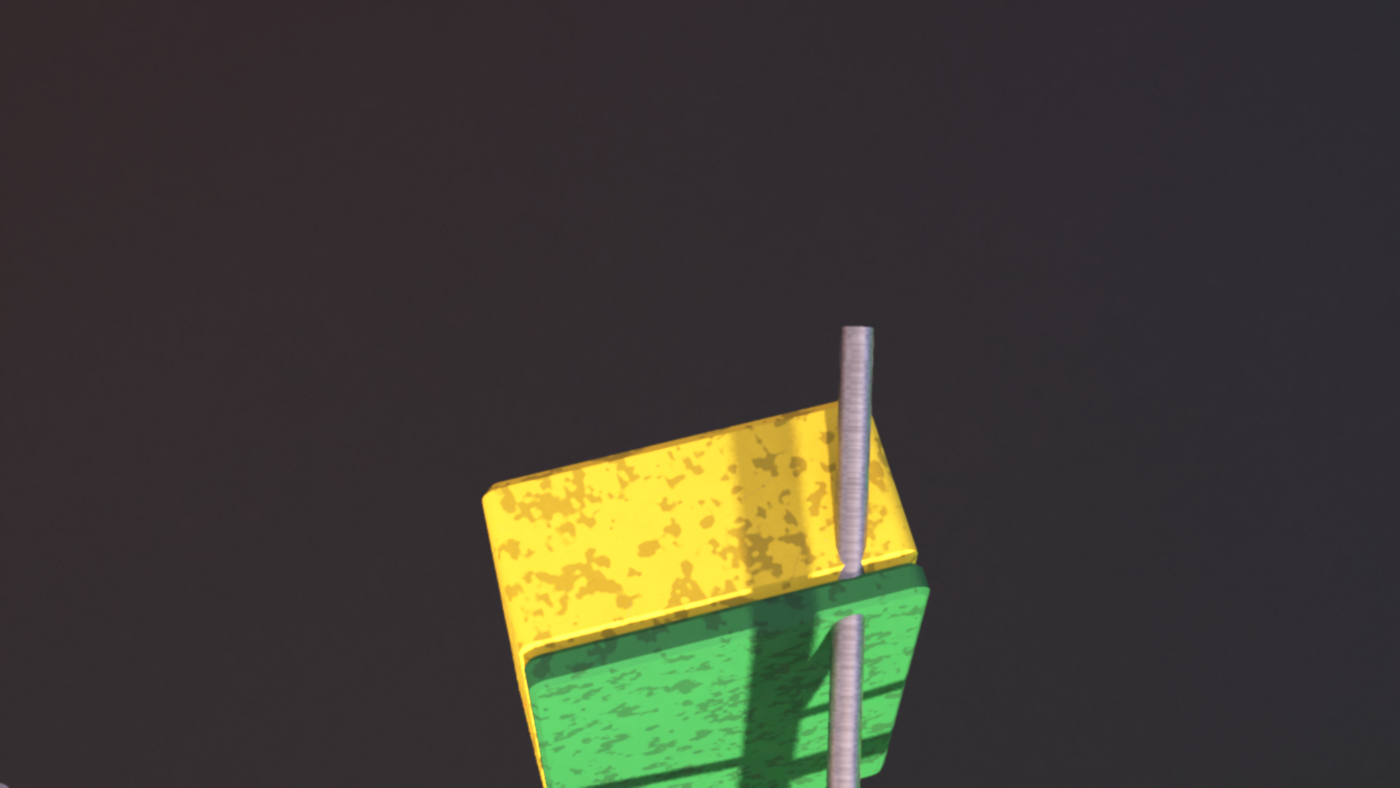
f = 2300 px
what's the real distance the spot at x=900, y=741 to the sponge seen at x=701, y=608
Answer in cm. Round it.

120 cm

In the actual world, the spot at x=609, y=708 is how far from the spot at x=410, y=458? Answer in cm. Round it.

127 cm

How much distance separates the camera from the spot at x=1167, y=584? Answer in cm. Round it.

162 cm

